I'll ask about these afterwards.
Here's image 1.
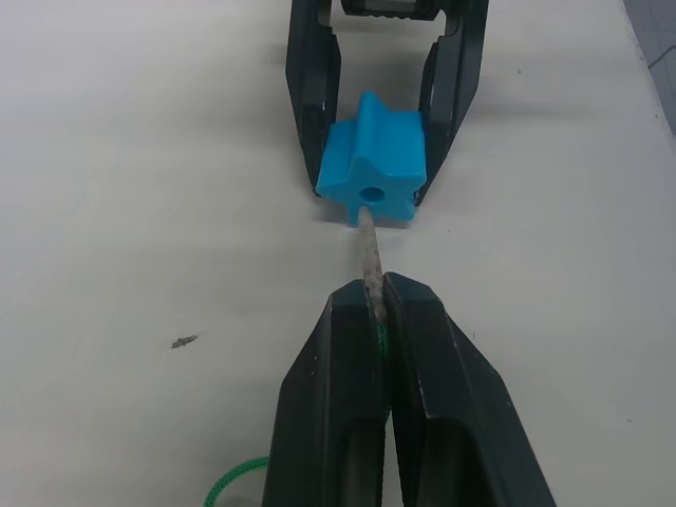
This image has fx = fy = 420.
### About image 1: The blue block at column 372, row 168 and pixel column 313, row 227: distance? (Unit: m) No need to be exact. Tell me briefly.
Straight line: 0.03 m.

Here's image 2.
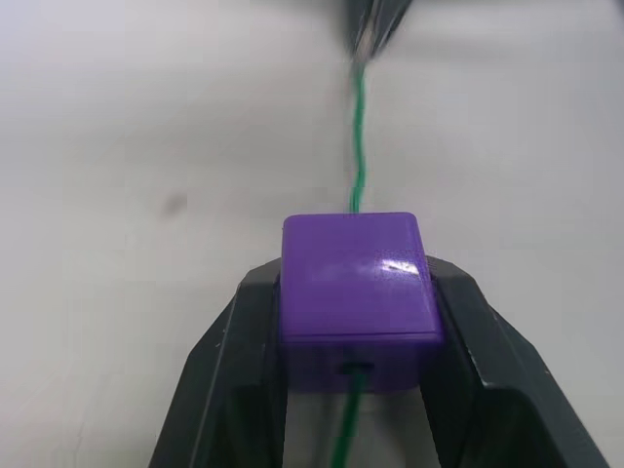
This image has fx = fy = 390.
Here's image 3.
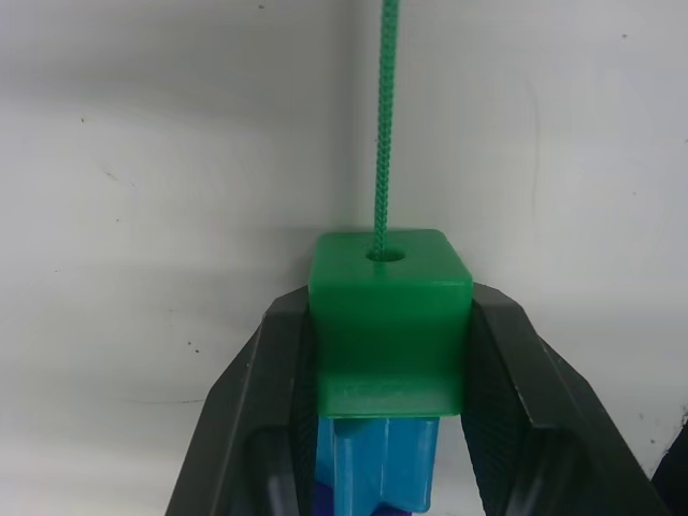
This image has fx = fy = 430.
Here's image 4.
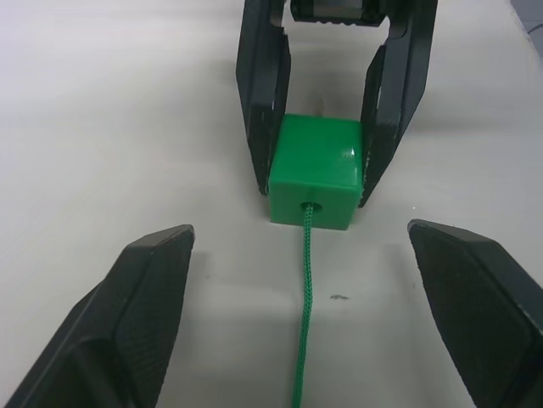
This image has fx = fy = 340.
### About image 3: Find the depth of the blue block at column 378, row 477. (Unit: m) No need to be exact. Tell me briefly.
Depth: 0.10 m.

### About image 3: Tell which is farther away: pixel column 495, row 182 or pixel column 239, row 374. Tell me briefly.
Pixel column 495, row 182, by depth.

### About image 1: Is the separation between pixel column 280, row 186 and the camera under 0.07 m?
No.

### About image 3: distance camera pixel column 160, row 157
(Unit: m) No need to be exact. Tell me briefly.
About 0.09 m from the camera.

